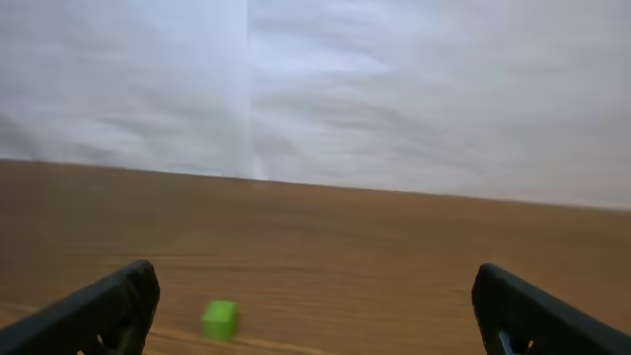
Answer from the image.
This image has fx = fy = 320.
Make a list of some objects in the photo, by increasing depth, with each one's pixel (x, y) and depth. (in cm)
1. green cube: [219, 319], 31.9 cm
2. white sheet: [524, 100], 54.5 cm

